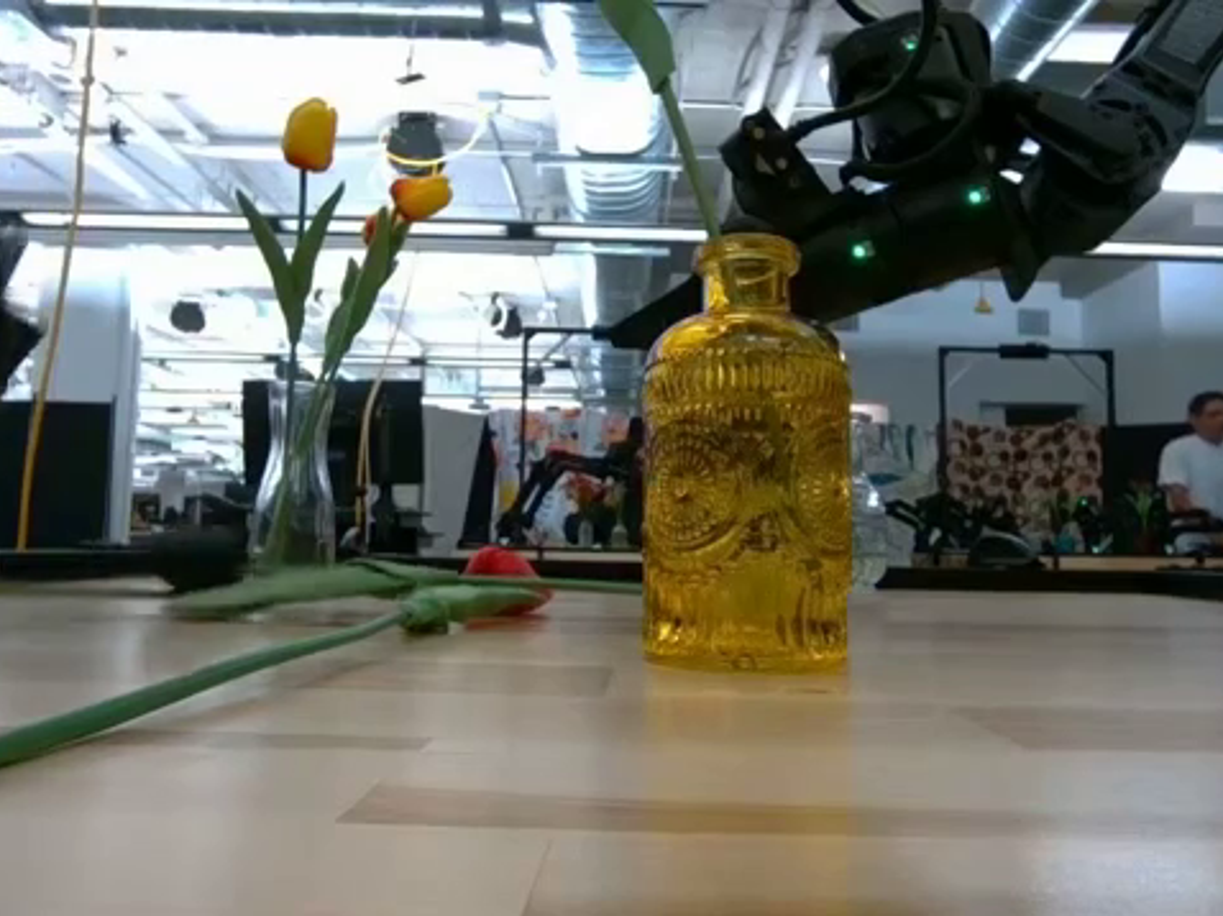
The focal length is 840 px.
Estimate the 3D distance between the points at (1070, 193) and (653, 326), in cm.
20.8
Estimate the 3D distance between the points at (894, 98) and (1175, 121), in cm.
12.7
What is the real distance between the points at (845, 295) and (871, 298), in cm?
1.4
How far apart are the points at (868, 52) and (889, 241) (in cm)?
9.9
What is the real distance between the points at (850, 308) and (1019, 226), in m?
0.086
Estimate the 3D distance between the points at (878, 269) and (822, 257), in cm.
2.8
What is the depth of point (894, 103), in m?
0.412
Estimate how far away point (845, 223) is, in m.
0.414
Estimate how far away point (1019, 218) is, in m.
0.398
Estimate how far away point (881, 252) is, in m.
0.409
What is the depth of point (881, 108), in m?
0.418
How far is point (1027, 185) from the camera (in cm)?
42.1
